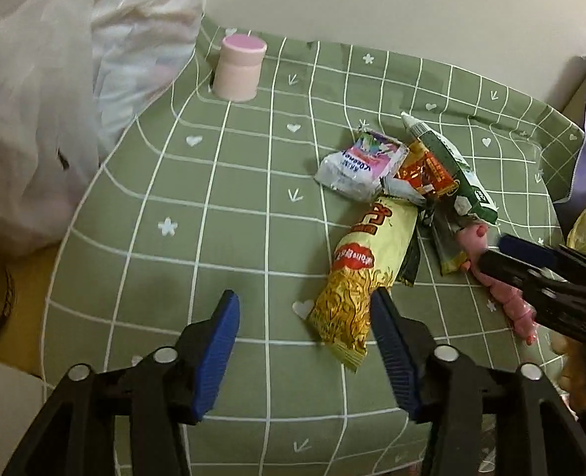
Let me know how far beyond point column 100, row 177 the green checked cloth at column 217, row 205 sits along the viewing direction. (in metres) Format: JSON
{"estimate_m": 0.056}
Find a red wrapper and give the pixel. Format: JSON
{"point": [427, 170]}
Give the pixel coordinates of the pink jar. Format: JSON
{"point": [239, 66]}
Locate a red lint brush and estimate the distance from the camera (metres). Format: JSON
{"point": null, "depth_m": null}
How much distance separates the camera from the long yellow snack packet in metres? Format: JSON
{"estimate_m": 0.194}
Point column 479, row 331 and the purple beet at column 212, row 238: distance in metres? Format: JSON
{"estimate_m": null}
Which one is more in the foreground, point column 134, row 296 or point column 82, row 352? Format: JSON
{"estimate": "point column 82, row 352"}
